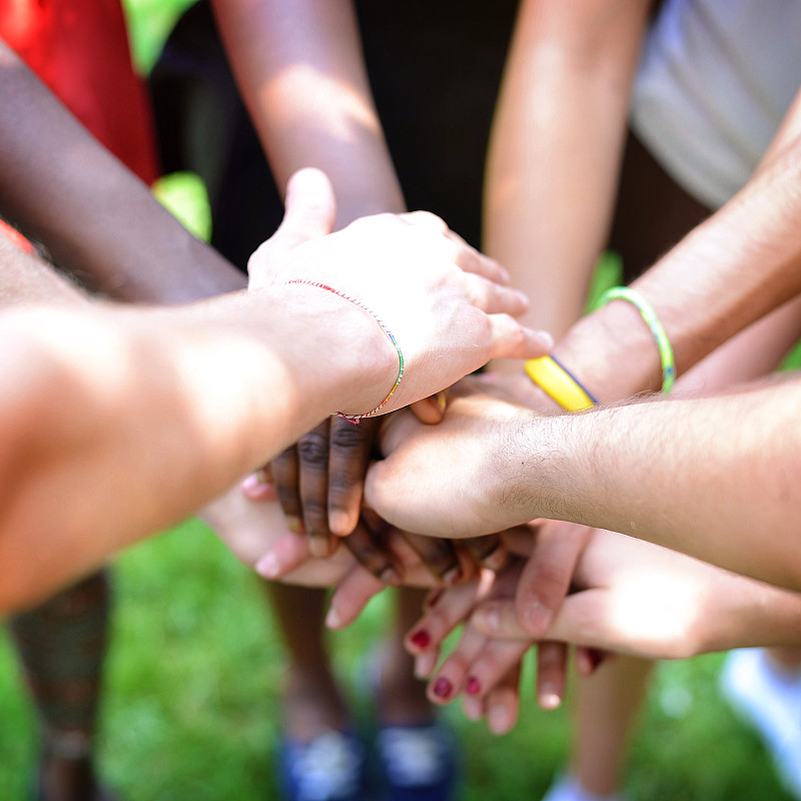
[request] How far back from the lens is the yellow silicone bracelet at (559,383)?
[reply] 67.1 centimetres
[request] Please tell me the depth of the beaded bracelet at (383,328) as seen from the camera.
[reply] 57.8 centimetres
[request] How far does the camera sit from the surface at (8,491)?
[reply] 42.4 centimetres
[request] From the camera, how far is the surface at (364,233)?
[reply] 62.5 centimetres
